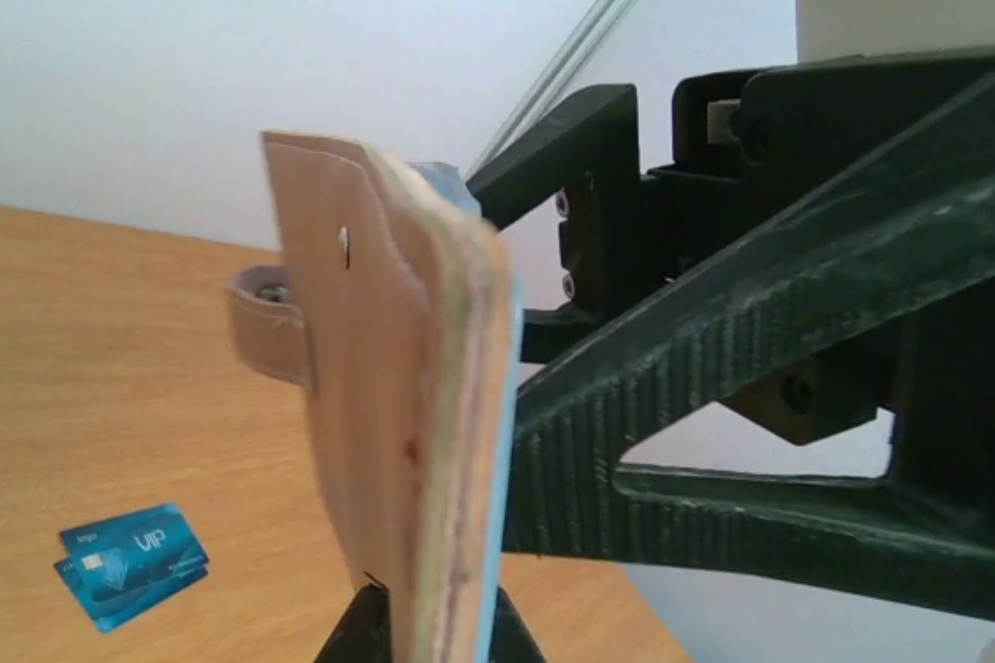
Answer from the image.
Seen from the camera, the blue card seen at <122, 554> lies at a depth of 44.2 cm.
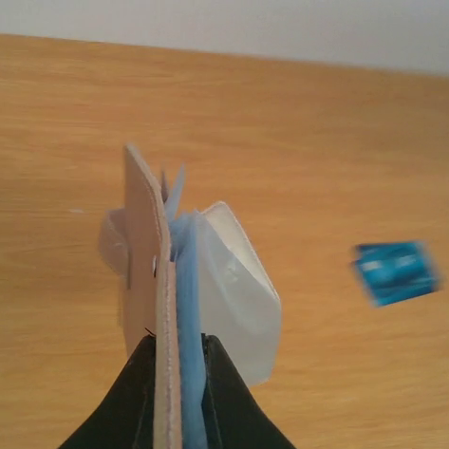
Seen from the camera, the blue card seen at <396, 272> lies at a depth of 40.3 cm.
